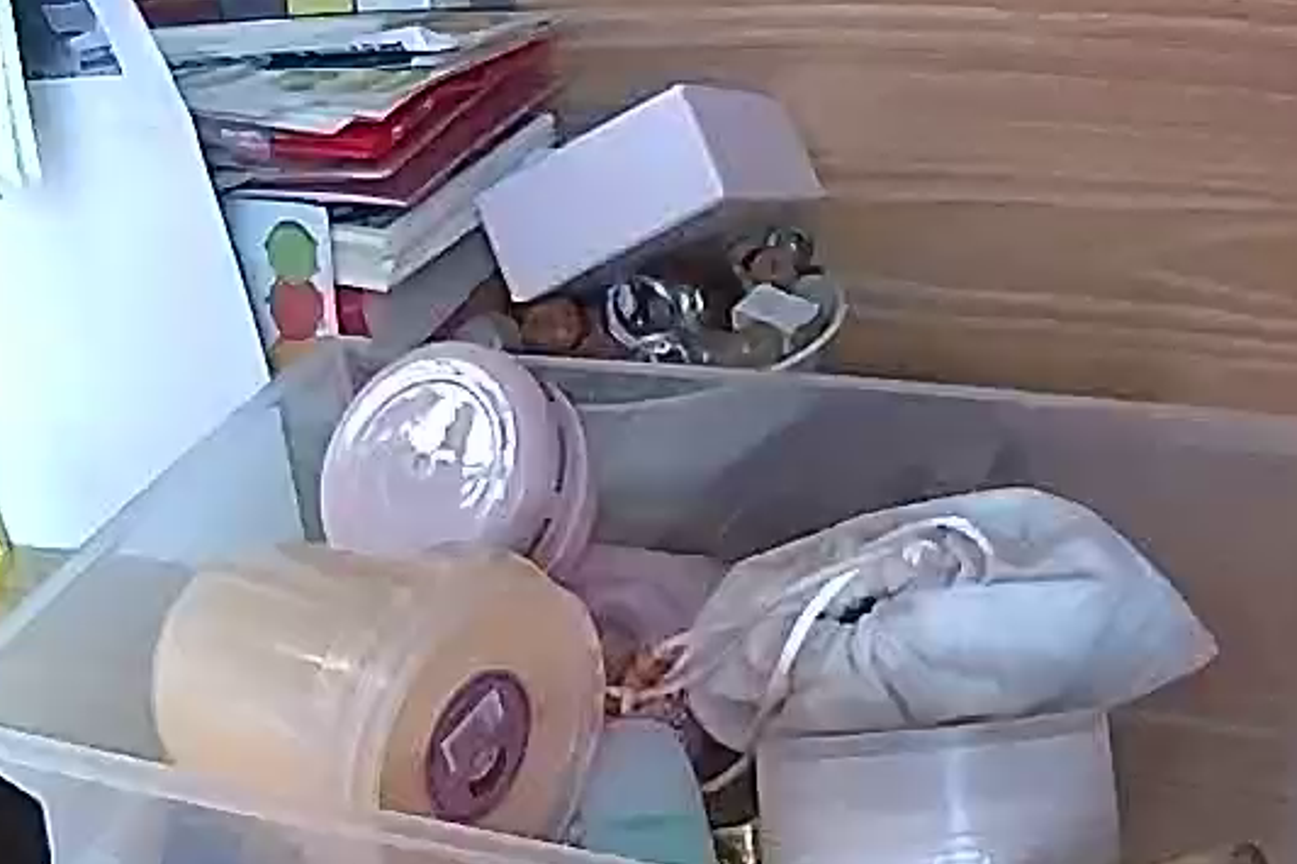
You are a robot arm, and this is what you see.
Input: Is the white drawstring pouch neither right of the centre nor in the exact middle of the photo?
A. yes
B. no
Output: B
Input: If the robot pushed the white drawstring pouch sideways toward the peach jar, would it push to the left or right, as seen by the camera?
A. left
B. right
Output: A
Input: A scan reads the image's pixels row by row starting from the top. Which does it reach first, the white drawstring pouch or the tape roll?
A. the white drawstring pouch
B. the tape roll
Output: A
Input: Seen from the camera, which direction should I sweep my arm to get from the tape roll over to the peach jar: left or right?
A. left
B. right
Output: A
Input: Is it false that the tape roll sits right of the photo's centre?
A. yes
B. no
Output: B
